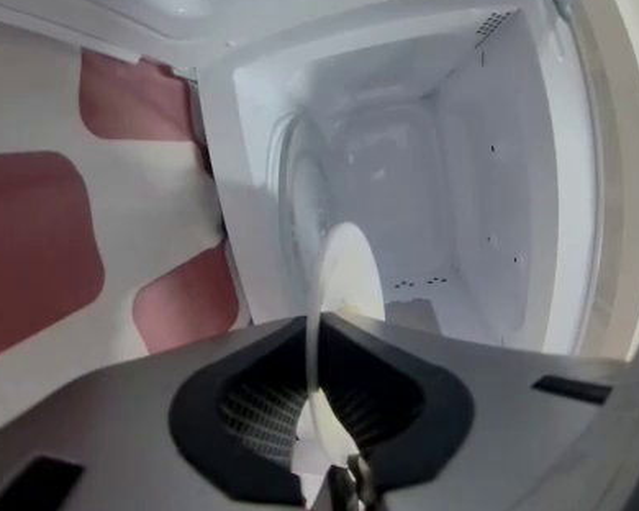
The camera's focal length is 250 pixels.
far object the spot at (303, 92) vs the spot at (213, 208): the spot at (303, 92)
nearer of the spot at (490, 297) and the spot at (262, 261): the spot at (262, 261)
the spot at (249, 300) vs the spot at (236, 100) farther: the spot at (249, 300)
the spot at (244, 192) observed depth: 5.6 in
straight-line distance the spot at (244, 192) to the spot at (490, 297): 11.3 in
